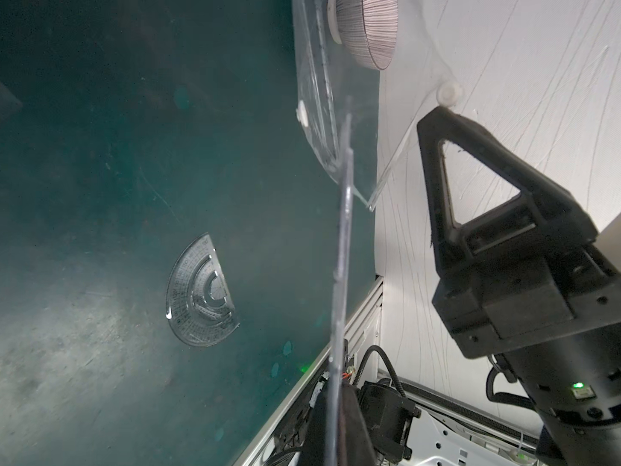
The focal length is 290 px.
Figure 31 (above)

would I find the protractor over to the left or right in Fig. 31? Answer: left
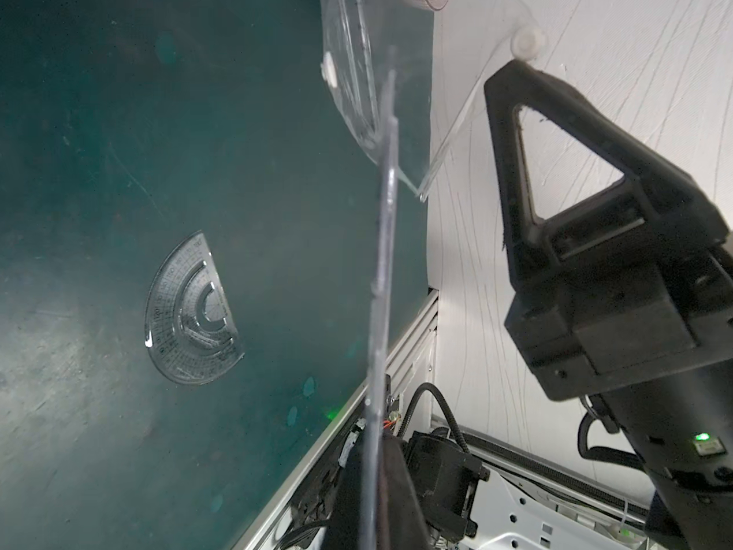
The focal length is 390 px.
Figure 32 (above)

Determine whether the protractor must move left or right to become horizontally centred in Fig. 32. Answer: right
